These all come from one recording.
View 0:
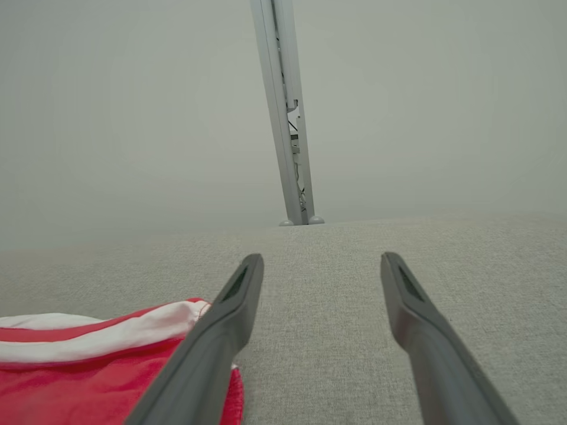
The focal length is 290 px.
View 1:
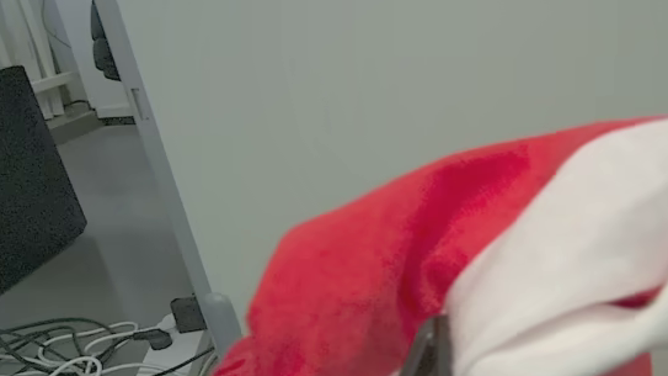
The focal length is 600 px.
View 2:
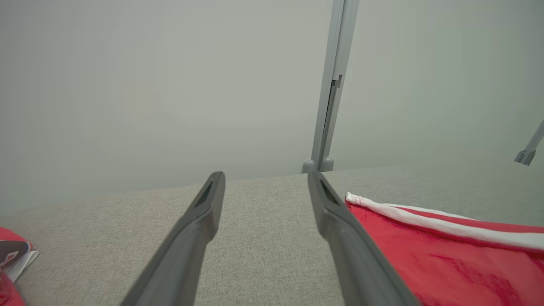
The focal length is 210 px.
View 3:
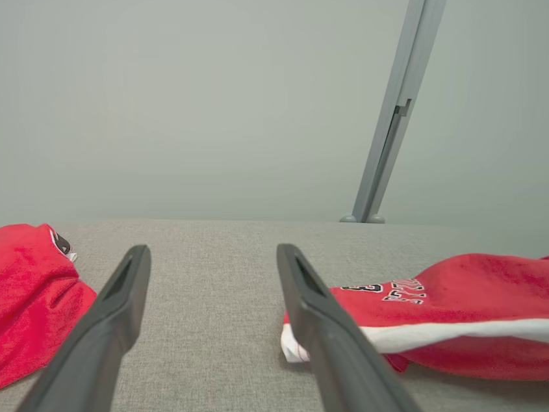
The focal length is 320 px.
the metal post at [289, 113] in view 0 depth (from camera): 628 mm
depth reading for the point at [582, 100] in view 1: 573 mm
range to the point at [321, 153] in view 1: 708 mm
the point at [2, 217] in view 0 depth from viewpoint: 816 mm
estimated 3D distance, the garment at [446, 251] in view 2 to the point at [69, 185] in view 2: 821 mm
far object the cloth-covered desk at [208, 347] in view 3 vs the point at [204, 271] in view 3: the point at [204, 271] in view 3
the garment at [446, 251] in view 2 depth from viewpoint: 208 mm
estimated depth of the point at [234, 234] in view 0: 408 mm
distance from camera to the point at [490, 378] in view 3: 216 mm
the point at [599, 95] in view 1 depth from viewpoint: 565 mm
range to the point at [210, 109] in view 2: 547 mm
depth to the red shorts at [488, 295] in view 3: 255 mm
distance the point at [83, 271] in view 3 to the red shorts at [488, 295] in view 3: 350 mm
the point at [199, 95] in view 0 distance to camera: 630 mm
